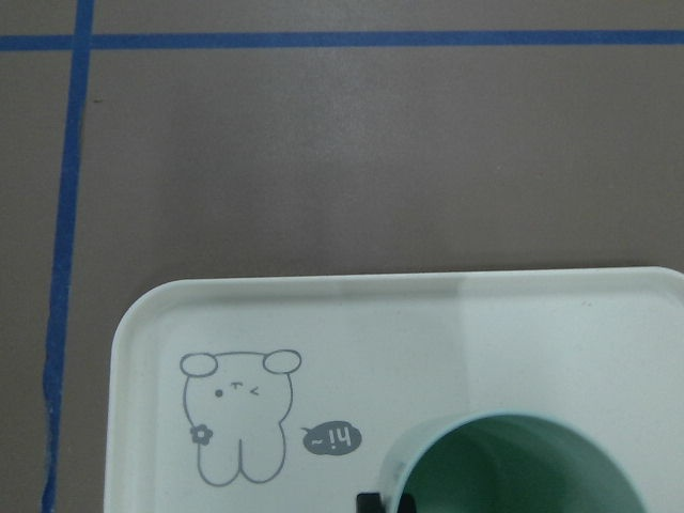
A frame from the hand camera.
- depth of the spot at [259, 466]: 0.239 m
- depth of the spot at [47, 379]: 0.247 m
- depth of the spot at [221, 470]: 0.238 m
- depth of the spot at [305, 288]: 0.257 m
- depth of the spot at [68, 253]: 0.260 m
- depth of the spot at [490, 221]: 0.275 m
